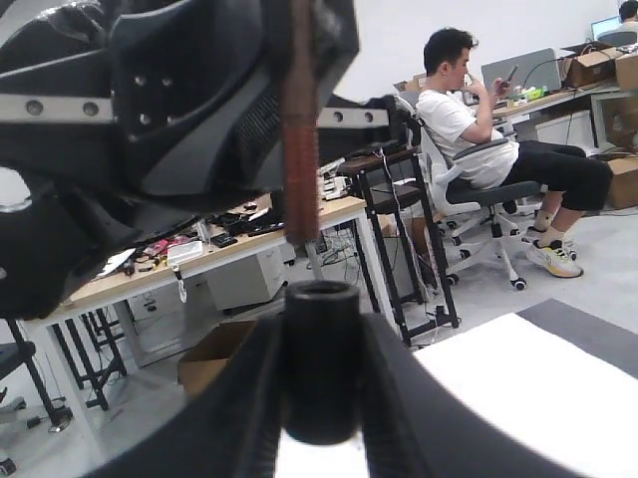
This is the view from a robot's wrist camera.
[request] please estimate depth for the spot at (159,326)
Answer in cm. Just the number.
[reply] 304
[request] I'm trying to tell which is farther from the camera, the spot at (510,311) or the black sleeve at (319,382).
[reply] spot at (510,311)
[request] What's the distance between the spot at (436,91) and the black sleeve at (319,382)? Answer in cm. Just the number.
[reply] 243
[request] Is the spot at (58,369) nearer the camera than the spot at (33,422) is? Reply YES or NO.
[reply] YES
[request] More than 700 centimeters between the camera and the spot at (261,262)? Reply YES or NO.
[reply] NO
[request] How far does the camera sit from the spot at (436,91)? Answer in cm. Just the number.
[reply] 238
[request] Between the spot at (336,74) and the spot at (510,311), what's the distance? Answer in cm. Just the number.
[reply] 225
